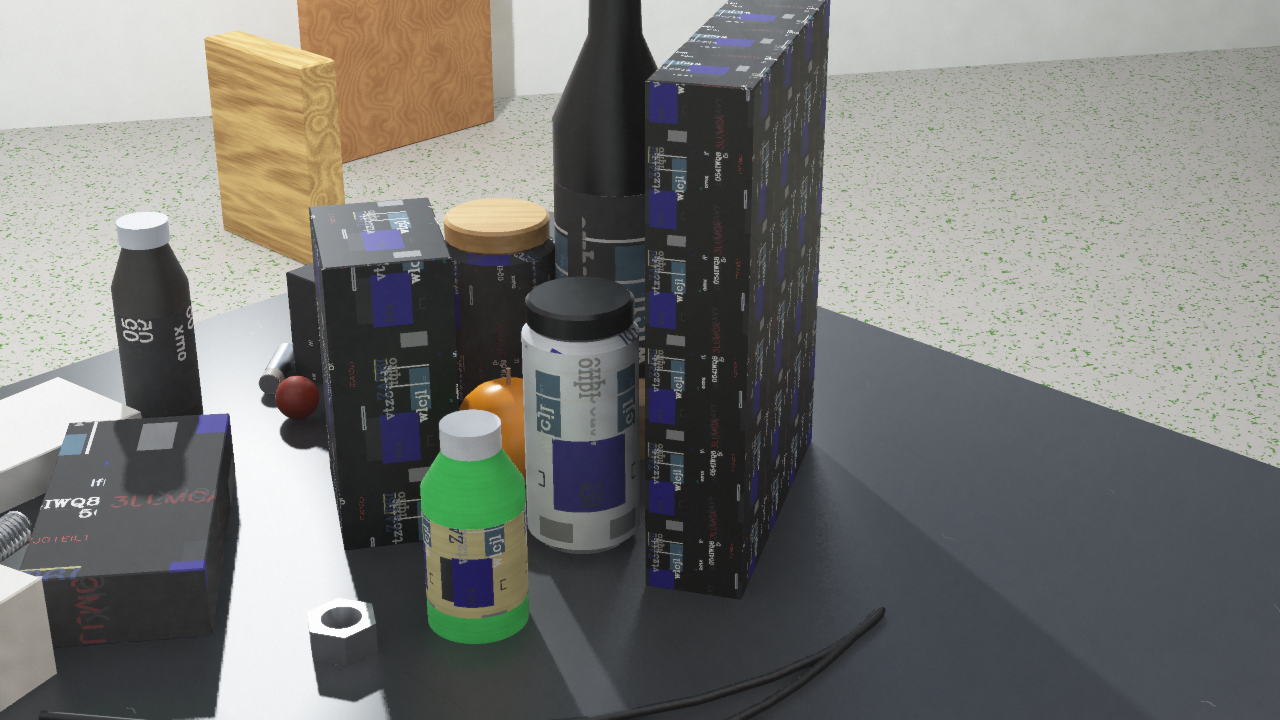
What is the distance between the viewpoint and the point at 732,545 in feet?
3.050

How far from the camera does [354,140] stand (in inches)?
159.46

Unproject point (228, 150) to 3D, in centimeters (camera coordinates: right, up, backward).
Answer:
(-80.8, 41.1, -356.4)

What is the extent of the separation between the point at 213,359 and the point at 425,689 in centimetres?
42.2

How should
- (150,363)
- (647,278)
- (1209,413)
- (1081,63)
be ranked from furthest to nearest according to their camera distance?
1. (1081,63)
2. (1209,413)
3. (150,363)
4. (647,278)

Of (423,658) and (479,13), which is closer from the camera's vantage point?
(423,658)

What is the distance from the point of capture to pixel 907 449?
1.096m

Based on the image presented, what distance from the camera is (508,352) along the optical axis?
111.7 centimetres

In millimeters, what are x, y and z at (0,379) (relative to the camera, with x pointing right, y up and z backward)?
(-1067, -33, -3029)

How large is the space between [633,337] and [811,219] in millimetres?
138

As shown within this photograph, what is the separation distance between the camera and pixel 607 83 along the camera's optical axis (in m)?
1.048

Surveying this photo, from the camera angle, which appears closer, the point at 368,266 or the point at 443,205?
the point at 368,266

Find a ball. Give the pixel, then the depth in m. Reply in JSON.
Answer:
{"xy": [297, 397], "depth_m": 1.118}

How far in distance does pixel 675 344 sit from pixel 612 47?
0.768 feet

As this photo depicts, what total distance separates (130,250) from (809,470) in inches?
16.58

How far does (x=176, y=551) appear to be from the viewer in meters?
0.910

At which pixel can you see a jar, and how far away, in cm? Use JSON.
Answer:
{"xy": [495, 282], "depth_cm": 109.7}

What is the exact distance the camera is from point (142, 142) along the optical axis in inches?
165.13

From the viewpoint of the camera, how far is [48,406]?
3.586ft
